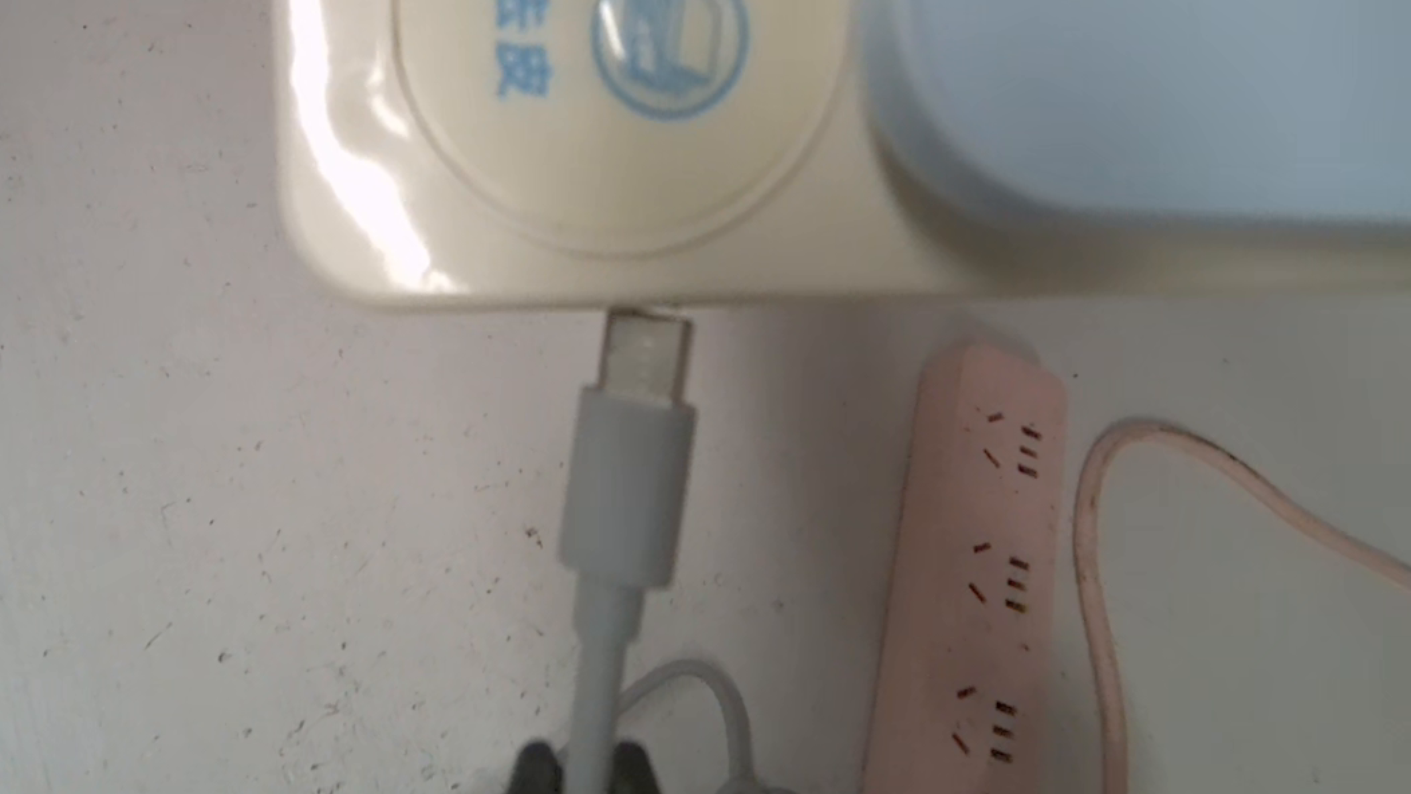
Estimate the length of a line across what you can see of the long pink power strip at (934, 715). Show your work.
Physical size ≈ 5.0 cm
Edges: (873, 709), (1041, 728)
Apparent size = √((1041 − 873)² + (728 − 709)²) = 169 px
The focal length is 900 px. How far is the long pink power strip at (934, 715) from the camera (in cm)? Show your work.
Distance = focal length × physical size / apparent size = 900 × 5.0 / 169 = 26.6 cm
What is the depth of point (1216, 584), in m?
0.351
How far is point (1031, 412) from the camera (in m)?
0.313
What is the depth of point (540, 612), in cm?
27.3
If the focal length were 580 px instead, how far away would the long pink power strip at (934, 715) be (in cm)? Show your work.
Distance = focal length × physical size / apparent size = 580 × 5.0 / 169 = 17.2 cm
